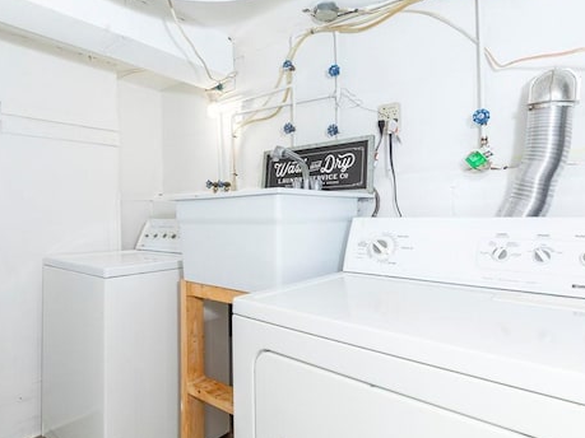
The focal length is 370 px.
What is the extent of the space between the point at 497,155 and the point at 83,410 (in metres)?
1.95

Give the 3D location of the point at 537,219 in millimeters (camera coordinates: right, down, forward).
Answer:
(681, 2, 1122)

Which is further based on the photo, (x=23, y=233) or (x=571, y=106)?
(x=23, y=233)

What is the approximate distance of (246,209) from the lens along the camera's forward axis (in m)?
1.21

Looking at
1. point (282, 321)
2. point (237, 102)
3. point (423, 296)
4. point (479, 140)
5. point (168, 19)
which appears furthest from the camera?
point (237, 102)

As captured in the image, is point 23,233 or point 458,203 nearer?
point 458,203

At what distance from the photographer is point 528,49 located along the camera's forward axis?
4.43 ft

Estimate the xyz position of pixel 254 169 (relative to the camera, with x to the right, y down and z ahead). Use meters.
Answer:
(-0.23, -0.28, 2.09)

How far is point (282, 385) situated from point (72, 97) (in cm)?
203

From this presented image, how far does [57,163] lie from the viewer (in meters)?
1.95

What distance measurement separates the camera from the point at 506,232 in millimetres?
1146

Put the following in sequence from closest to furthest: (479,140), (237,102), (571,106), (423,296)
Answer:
(423,296)
(571,106)
(479,140)
(237,102)

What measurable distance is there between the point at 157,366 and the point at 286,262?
2.88ft

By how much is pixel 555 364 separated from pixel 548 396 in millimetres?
45

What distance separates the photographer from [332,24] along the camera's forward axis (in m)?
1.77

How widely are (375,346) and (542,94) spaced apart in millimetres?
995

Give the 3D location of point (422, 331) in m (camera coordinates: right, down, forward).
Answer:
(0.23, 0.20, 0.70)

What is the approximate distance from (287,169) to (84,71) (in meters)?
1.38

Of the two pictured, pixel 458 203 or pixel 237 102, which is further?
pixel 237 102

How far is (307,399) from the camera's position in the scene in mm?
790

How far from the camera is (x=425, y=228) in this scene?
1.27 meters

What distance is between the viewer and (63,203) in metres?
1.97

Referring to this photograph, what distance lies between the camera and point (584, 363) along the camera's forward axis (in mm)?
575
